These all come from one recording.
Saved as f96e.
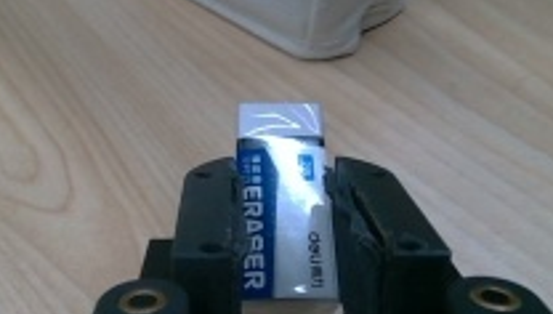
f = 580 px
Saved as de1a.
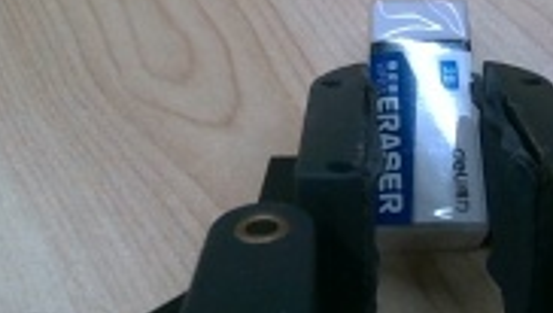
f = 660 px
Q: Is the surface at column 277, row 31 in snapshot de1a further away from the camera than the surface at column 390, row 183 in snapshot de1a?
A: yes
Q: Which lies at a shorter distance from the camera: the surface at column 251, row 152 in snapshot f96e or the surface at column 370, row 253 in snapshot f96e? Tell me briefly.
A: The surface at column 370, row 253 in snapshot f96e is nearer.
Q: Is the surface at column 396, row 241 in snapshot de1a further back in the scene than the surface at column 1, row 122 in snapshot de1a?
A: no
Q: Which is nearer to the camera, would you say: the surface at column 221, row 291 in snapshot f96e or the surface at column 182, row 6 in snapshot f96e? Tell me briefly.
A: It's the surface at column 221, row 291 in snapshot f96e.
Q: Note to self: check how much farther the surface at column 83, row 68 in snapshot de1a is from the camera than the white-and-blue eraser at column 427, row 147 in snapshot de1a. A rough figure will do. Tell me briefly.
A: About 4 cm further away.
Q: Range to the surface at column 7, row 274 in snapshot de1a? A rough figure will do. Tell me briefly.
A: Its depth is about 12 cm.
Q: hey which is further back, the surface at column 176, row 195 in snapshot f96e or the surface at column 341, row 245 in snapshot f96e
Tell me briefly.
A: The farther one is the surface at column 176, row 195 in snapshot f96e.
